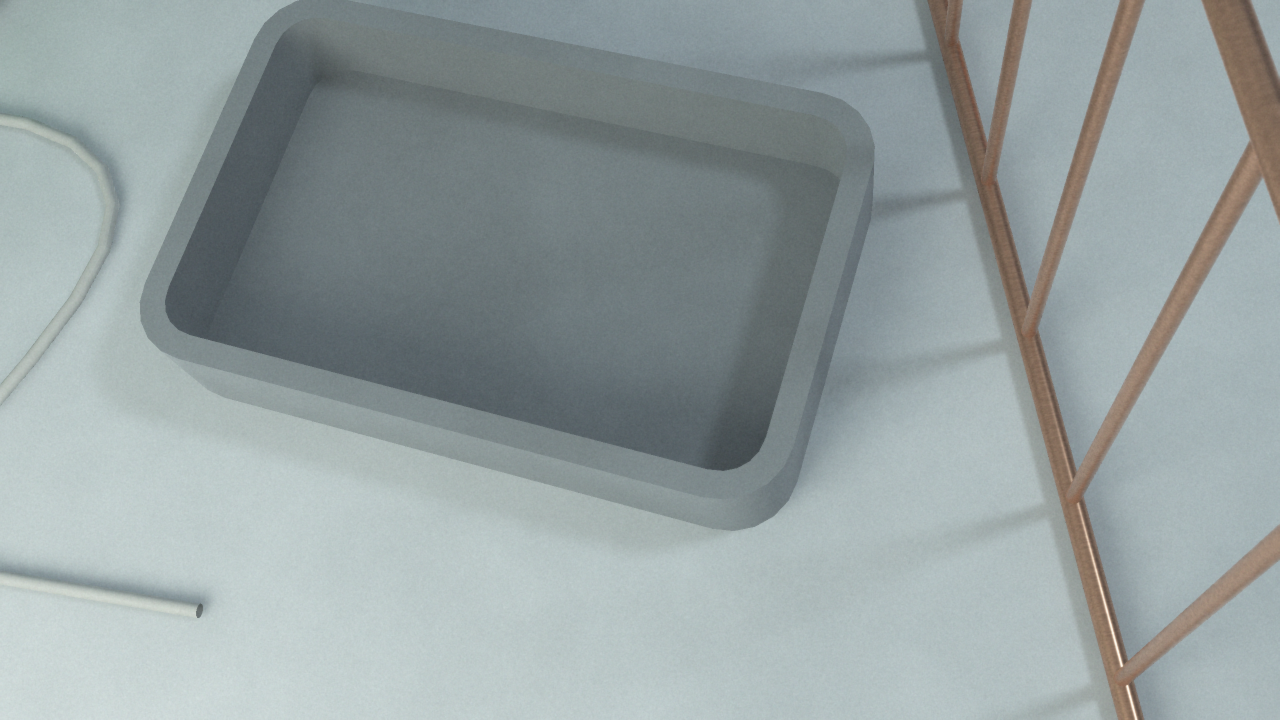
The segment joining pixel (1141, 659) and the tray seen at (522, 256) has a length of 196 millimeters.
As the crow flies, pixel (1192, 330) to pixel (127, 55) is 329 millimeters.
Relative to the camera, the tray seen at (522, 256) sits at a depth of 411 millimeters.
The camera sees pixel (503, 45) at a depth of 404 millimeters.
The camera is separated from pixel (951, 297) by 393 millimeters.
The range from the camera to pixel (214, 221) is 405 millimeters.
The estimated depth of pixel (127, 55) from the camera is 458 millimeters.
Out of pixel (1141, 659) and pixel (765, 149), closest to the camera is pixel (1141, 659).
